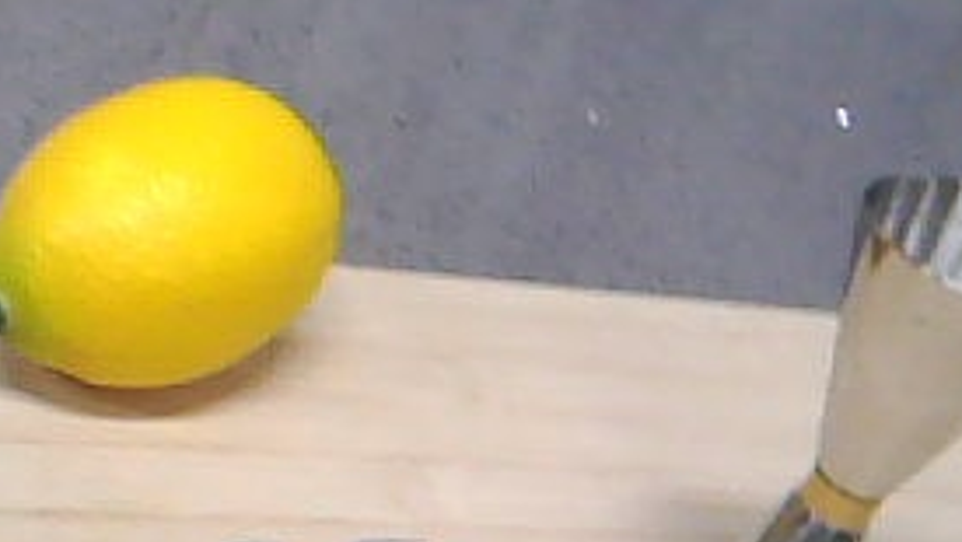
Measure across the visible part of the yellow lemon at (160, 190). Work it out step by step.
Actual span: about 6.6 cm
Edges: (160, 82), (160, 382)
Span in pixels = 382 - 82 = 300 px
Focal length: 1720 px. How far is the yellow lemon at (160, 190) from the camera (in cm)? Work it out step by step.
Distance = focal length * actual span / span in pixels = 1720 * 6.6 / 300 = 37.8 cm
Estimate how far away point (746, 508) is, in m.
0.425
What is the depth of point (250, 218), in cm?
36.5
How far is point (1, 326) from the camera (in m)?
0.361
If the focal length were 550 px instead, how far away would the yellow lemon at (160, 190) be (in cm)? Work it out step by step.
Distance = focal length * actual span / span in pixels = 550 * 6.6 / 300 = 12.1 cm
